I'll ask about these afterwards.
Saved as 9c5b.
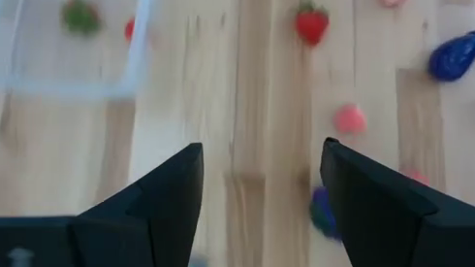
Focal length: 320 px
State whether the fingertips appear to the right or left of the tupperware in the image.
right
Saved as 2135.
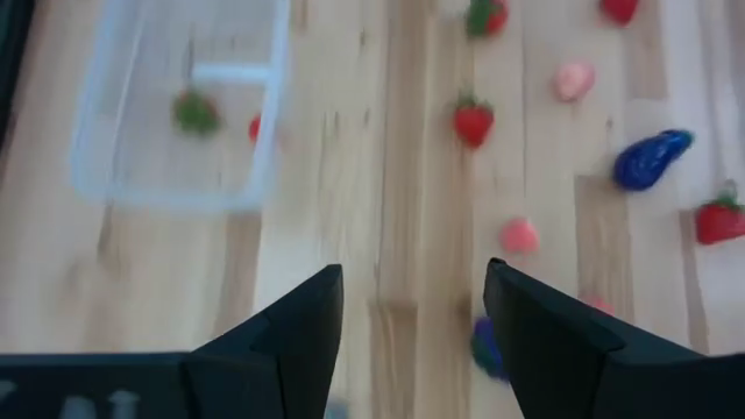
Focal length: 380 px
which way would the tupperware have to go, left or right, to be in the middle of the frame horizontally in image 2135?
right
